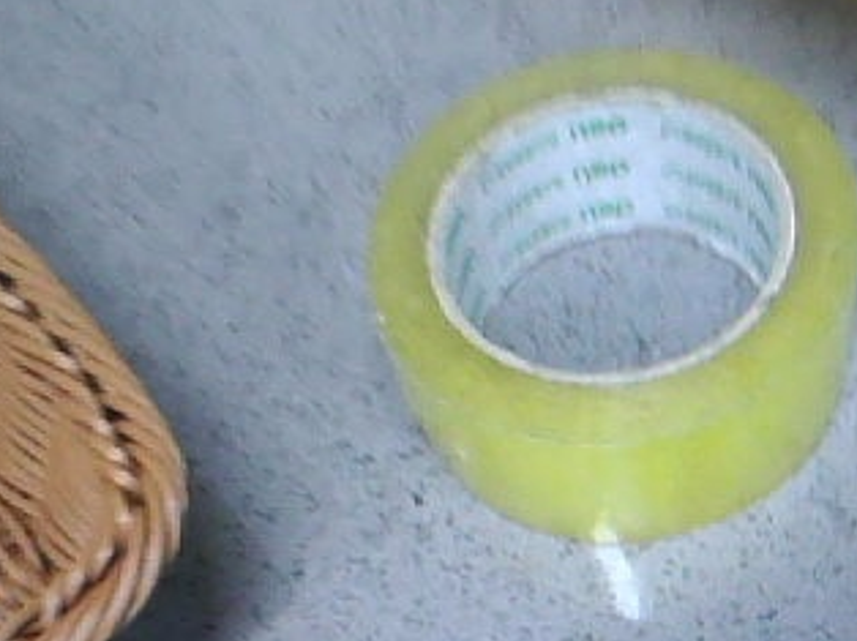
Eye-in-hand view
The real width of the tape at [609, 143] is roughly 10.4cm.
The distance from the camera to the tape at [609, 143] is 32.8cm.
